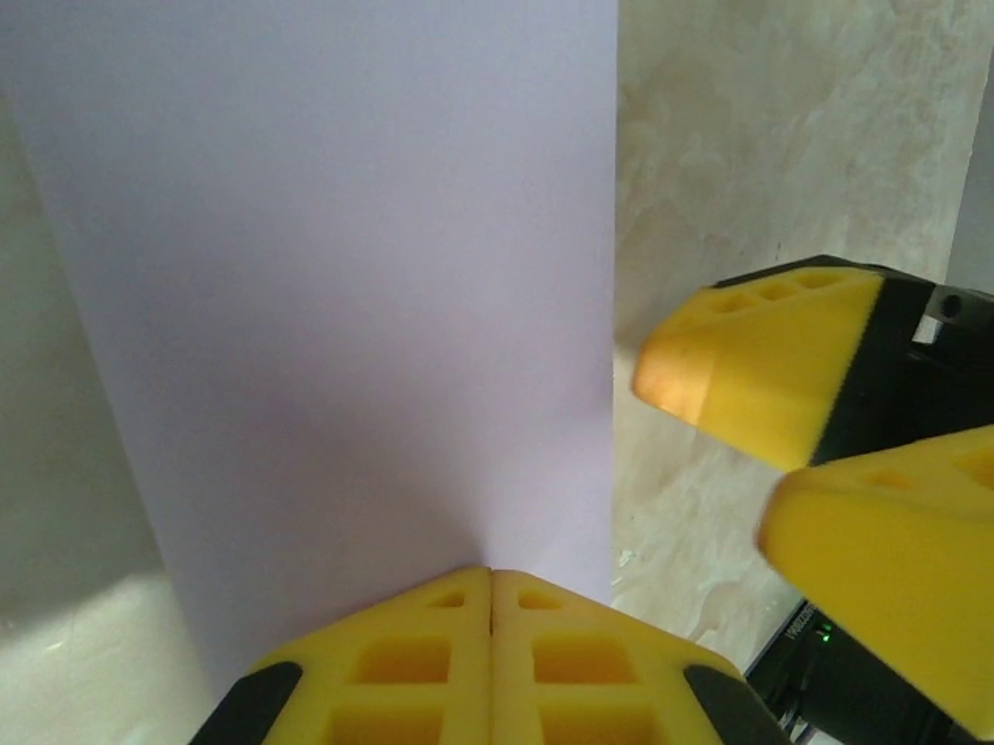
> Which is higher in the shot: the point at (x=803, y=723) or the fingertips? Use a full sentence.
In the shot, the fingertips appear higher than the point at (x=803, y=723).
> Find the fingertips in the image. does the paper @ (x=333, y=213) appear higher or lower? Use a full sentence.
The paper @ (x=333, y=213) is higher in the image.
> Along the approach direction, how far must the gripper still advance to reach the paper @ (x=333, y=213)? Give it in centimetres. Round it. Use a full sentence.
The axial distance from the jaws to the paper @ (x=333, y=213) is 2 cm.
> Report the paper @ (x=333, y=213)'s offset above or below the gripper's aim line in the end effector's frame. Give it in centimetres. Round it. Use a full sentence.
The TCP, moving up or down in the gripper's frame to center on the paper @ (x=333, y=213), needs to go 5 cm up.
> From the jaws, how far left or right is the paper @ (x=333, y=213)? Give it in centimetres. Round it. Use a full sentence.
Measured left/right from the fingertips, the paper @ (x=333, y=213) sits 2 cm left.
